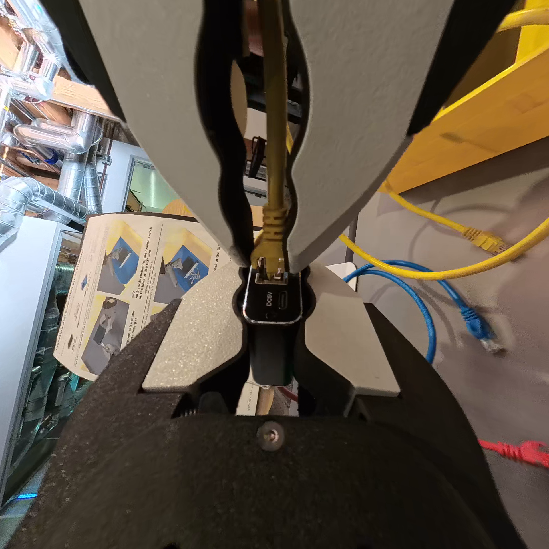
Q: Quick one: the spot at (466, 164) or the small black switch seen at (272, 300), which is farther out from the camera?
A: spot at (466, 164)
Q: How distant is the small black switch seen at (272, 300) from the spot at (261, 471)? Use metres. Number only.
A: 0.053
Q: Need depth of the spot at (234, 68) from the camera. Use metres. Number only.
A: 0.081
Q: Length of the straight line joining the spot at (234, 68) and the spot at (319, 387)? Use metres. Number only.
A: 0.111
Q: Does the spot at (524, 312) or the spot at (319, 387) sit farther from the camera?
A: spot at (524, 312)
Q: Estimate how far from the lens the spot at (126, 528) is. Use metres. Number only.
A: 0.038
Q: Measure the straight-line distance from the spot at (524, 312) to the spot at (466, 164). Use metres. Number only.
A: 0.157
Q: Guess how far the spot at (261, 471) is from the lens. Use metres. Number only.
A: 0.044
